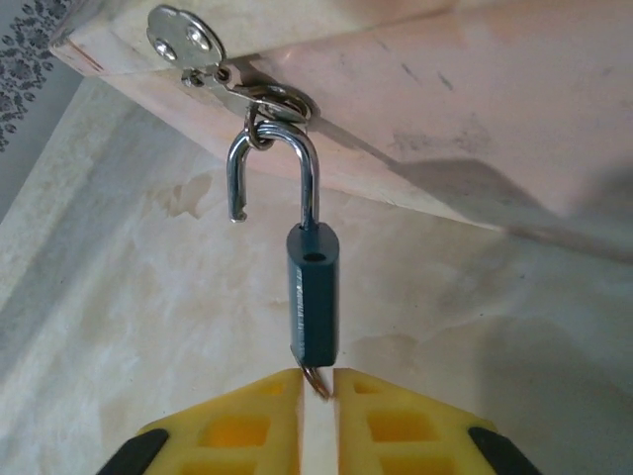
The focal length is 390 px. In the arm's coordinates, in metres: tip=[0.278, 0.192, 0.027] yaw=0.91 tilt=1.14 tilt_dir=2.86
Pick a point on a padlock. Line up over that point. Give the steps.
Padlock: at (313, 241)
Going straight down, the gripper lands at: (319, 388)
Offset right in the picture ≈ 0.015 m
Offset up in the picture ≈ 0.024 m
Picture right, in the arm's axes = (cos(yaw), sin(yaw)) = (cos(0.91), sin(0.91)) = (0.614, 0.790)
Picture up, in the arm's axes = (-sin(yaw), cos(yaw)) = (-0.790, 0.614)
Move = offset right × picture right + offset up × picture up = 0.015 × (0.614, 0.790) + 0.024 × (-0.790, 0.614) = (-0.010, 0.027) m
New position = tip + move = (0.278, 0.192) + (-0.010, 0.027) = (0.268, 0.219) m
Length of the move = √((-0.010)² + 0.027²) = 0.029 m
Lined up already (within 0.02 m)? 0.029 ≥ 0.02, so no
